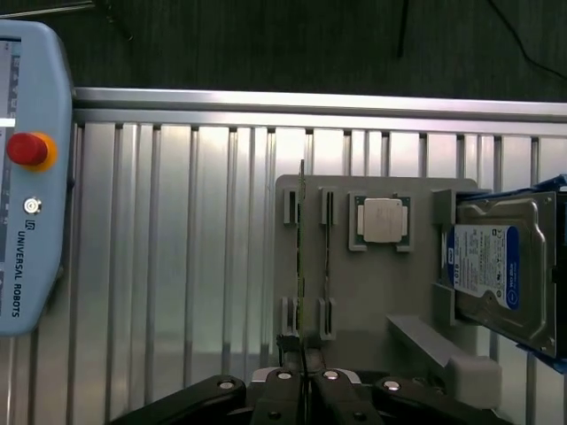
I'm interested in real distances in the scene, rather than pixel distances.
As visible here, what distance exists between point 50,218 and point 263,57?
107.9 centimetres

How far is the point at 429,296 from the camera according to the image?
1.163 feet

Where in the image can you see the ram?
[301, 257]

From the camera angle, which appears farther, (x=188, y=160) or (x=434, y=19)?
(x=434, y=19)

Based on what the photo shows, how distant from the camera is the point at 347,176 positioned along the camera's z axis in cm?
35.7

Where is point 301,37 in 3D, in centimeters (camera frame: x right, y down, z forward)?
(6.7, -63.7, 123.4)

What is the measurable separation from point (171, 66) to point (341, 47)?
606 mm

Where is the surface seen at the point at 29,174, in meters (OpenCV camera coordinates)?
(-0.234, -0.039, 0.319)

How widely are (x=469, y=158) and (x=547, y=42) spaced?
4.334ft

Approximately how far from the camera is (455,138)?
1.200ft

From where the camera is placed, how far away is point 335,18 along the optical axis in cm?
124.2

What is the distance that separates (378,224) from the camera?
1.121 ft

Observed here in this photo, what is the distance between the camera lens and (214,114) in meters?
0.362

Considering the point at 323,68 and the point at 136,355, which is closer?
the point at 136,355

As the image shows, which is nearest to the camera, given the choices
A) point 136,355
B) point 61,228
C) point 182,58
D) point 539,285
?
point 539,285

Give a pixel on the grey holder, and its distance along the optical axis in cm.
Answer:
[353,292], 35.3 cm

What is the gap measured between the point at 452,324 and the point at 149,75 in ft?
4.073

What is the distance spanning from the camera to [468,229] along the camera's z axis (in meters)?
0.302

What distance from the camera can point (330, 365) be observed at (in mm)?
350
